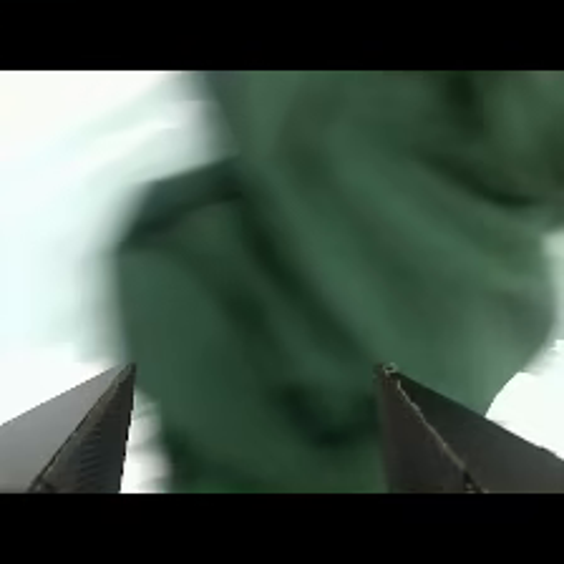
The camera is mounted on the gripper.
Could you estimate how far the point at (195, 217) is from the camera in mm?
Around 302 millimeters.
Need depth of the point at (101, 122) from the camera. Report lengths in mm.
Close to 286 millimeters.
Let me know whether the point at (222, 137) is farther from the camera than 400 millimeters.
No.
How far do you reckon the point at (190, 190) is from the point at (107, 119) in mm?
About 51 millimeters.
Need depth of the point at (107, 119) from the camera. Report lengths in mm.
Approximately 286 millimeters.
